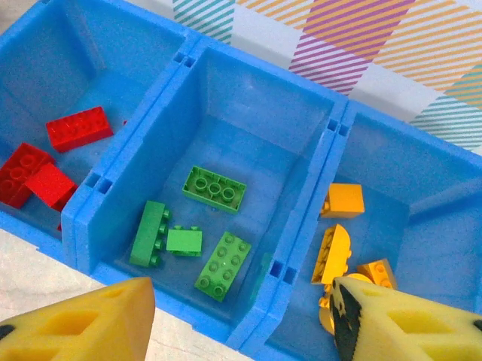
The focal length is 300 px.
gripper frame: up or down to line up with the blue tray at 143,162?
down
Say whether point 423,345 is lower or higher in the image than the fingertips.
lower
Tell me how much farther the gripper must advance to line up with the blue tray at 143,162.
16.9 centimeters
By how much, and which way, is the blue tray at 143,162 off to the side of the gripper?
left by 8.4 centimeters
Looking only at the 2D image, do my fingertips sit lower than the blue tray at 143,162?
yes
